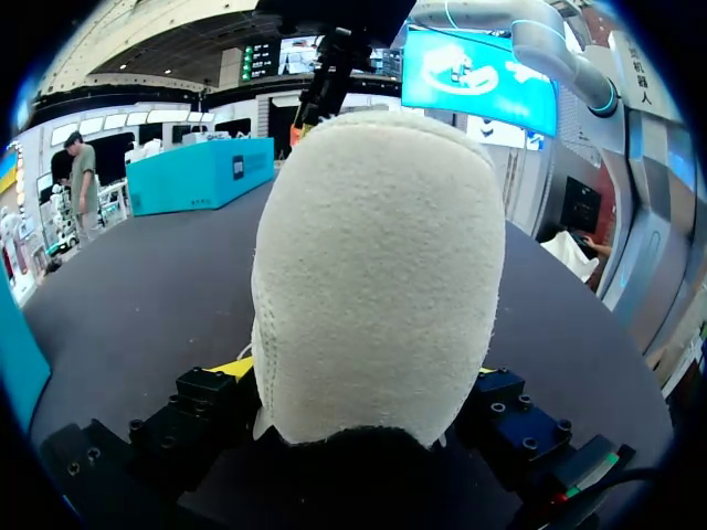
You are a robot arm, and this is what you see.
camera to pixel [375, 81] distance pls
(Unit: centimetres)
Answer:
That's 387.7 centimetres.
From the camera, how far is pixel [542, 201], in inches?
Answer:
Roughly 52.5 inches.
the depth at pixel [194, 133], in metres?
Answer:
Around 3.987 metres.
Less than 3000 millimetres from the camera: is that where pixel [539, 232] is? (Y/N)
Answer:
Y
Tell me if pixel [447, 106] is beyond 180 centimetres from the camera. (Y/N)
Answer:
N
